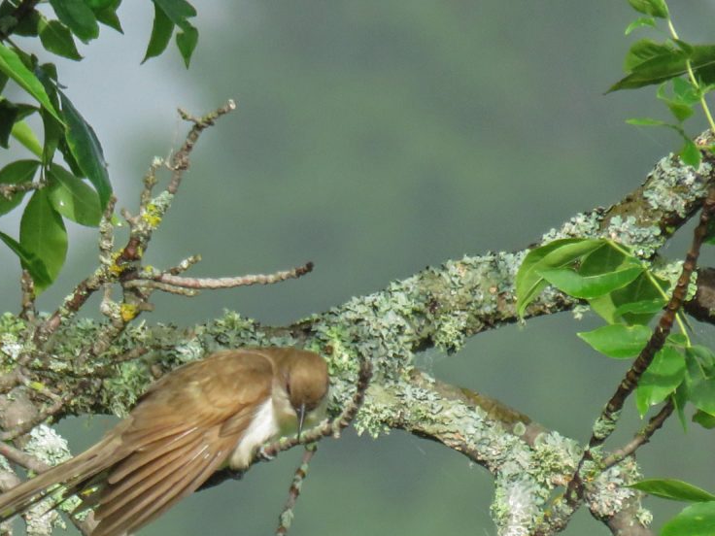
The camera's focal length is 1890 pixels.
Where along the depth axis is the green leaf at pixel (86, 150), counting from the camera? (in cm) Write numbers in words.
One hundred fifteen centimetres.
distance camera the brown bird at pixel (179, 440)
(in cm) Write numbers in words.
One hundred twenty centimetres.
